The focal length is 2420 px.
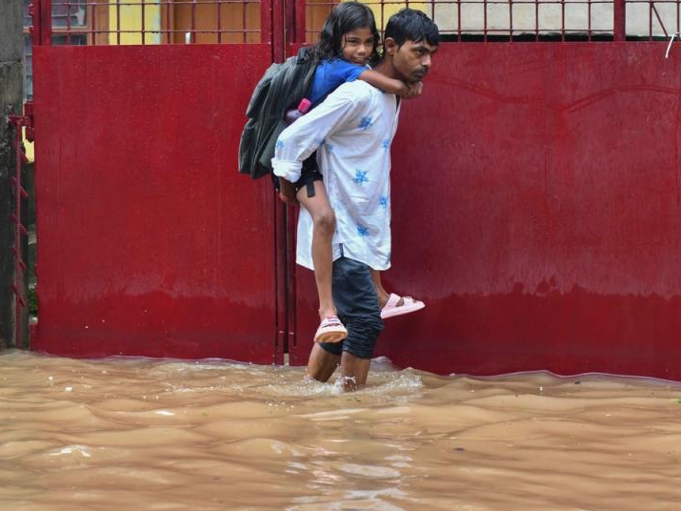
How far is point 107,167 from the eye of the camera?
1281 cm

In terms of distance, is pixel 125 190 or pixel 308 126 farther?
pixel 125 190

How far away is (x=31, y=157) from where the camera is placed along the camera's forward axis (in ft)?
55.5

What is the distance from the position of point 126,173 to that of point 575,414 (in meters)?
3.47

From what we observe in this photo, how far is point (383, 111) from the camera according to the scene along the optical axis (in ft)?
36.1

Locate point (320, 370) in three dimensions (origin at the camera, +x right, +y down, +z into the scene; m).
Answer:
(-0.09, 0.53, 11.14)

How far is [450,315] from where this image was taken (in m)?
12.2

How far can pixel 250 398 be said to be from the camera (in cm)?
1066

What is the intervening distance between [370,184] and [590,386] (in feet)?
5.11

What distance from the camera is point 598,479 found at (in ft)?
26.5

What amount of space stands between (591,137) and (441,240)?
93 cm

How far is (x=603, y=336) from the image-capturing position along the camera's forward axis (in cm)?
1204

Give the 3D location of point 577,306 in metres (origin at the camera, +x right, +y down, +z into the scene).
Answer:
(1.18, 0.25, 12.06)

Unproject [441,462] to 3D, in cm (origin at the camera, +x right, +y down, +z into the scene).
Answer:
(35, 72, 843)

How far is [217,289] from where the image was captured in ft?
41.5

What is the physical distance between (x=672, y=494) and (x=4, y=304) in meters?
6.24

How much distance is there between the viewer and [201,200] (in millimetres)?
12615

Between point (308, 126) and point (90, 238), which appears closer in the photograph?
point (308, 126)

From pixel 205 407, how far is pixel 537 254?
2.58 meters

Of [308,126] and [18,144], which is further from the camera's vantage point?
[18,144]

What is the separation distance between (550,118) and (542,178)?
0.30 m
